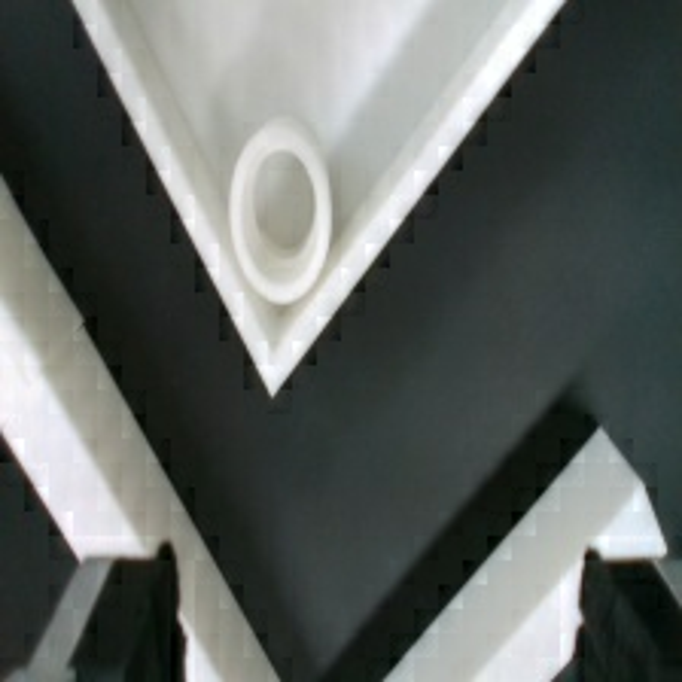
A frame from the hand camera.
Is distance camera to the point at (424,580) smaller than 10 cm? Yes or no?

no

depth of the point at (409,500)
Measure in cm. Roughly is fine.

approx. 20 cm

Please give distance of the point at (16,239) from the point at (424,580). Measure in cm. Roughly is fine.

approx. 18 cm

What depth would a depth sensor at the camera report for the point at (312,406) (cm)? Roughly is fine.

approx. 20 cm

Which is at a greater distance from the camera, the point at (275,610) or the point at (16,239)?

the point at (275,610)

